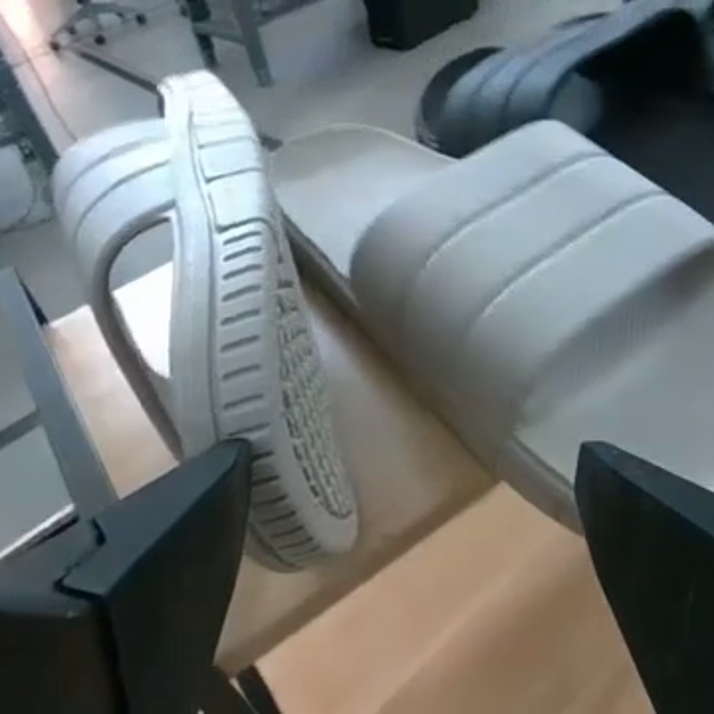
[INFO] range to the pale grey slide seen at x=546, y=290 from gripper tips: 83 millimeters
